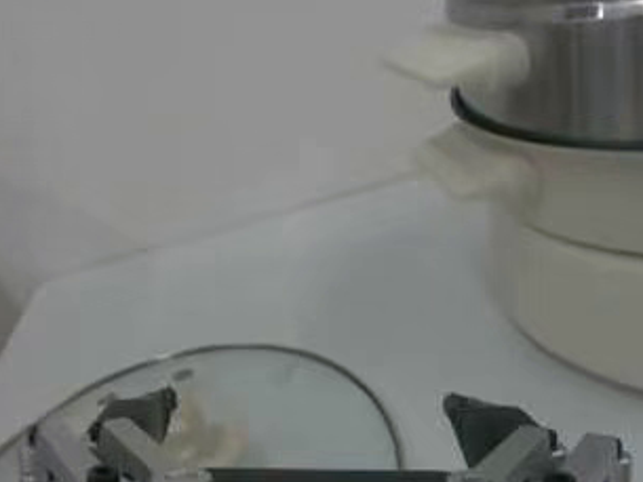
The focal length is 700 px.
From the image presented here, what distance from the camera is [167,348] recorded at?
538 millimetres

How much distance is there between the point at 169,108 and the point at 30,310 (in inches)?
9.26

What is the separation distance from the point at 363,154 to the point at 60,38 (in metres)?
0.308

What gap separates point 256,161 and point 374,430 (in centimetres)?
35.5

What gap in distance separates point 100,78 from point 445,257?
36.0 centimetres

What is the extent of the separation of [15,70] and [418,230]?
0.400 m

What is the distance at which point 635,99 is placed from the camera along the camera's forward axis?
294 mm

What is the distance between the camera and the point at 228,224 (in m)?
0.714

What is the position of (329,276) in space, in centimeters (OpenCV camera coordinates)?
(0.6, 2.9, 57.1)

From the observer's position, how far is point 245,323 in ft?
1.778

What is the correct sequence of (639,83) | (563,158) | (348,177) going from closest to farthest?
(639,83)
(563,158)
(348,177)

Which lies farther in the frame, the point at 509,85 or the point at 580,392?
the point at 580,392

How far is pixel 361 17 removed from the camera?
2.093ft

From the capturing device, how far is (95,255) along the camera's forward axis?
0.719 metres

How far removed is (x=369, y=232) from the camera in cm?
62.0

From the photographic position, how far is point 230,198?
70.5cm

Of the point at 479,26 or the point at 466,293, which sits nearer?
the point at 479,26

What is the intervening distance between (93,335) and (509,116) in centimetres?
39.5

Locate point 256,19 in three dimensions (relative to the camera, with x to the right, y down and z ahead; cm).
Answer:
(-6.0, -20.2, 63.1)

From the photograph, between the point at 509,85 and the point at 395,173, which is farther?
the point at 395,173

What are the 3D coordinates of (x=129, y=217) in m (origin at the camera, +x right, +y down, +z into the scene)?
(-0.198, -0.024, 0.706)

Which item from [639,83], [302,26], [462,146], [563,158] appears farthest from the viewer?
[302,26]

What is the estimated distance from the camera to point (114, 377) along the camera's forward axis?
50.7 cm
